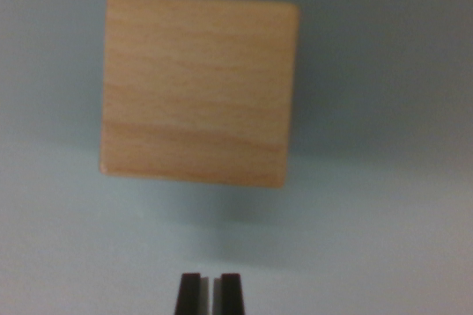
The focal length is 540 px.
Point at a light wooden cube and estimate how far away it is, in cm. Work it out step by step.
Position in the image: (197, 76)
Edge pixels: (104, 83), (290, 95)
Size in pixels = √((290 - 104)² + (95 - 83)²) = 186 px
Actual size ≈ 4.4 cm
Distance = focal length · actual size / size in pixels = 540 · 4.4 / 186 = 12.8 cm
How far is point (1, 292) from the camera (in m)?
0.176
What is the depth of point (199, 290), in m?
0.135
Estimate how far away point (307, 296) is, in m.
0.173
